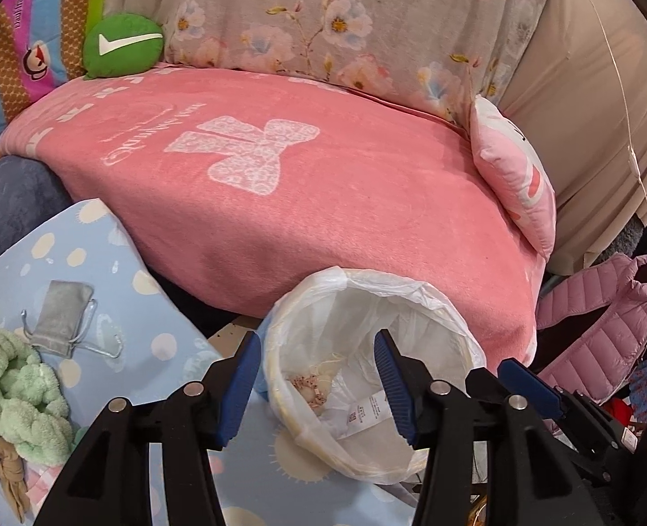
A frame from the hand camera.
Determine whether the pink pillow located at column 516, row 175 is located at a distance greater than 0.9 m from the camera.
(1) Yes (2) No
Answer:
2
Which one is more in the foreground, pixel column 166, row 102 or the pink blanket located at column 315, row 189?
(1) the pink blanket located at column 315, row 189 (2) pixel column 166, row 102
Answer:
1
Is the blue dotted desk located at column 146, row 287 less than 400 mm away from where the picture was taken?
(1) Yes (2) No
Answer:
1
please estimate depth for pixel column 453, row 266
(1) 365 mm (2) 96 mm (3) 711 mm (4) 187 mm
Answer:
1
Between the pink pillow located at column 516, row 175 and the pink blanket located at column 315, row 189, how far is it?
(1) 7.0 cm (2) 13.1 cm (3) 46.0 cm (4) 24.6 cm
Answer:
3
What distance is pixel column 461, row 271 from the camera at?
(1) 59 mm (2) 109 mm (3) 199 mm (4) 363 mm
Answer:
4
